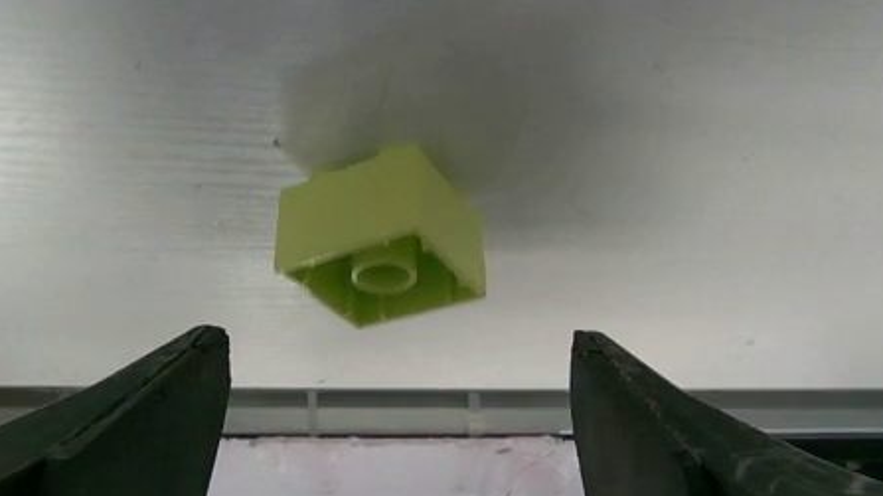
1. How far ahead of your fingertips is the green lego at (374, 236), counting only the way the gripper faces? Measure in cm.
1.0 centimeters.
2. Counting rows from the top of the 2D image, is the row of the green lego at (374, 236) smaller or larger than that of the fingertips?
Smaller.
